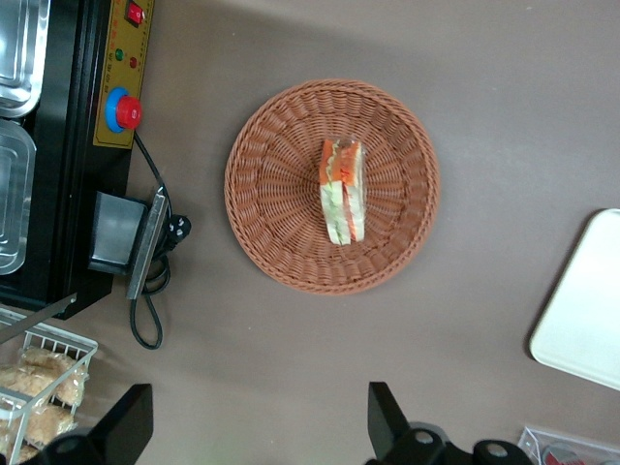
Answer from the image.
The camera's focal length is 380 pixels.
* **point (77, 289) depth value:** 19.1 inches
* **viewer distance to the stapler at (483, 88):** not found
